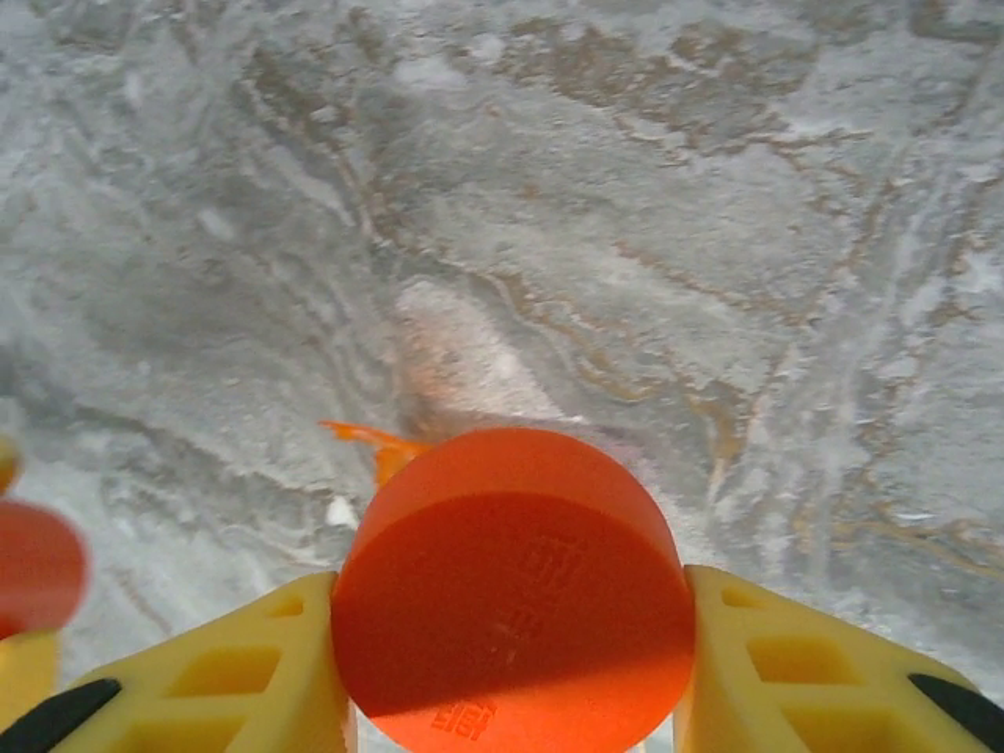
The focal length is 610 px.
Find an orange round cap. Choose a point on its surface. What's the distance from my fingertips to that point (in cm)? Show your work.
Where the fingertips would meet: at (511, 609), depth ≈ 9.3 cm
Orange round cap: at (43, 557), depth ≈ 18.8 cm
Ahead = object depth − fingertip depth = 18.8 − 9.3 = 9.5 cm
Right of the fingertips ≈ -14.4 cm
Down from the fingertips ≈ 2.1 cm
Distance = √(ahead² + right² + down²) = √(9.5² + (-14.4)² + 2.1²) = 17.4 cm
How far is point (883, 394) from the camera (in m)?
0.204
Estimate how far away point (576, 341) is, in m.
0.254
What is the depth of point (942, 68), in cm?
18.9
